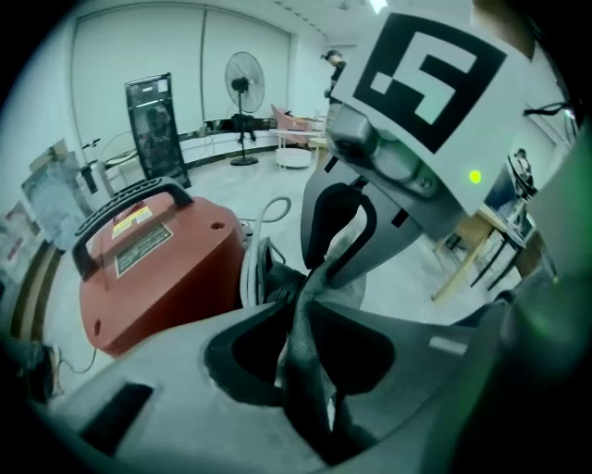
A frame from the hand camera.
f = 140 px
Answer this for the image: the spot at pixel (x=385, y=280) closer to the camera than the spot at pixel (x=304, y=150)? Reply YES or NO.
YES
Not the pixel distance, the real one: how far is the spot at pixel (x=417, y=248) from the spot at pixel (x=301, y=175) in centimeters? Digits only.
131.1
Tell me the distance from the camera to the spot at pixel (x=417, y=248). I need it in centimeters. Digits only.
75.4
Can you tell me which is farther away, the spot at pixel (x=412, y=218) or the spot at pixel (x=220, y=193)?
spot at pixel (x=220, y=193)
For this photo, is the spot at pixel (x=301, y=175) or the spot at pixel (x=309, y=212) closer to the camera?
spot at pixel (x=309, y=212)
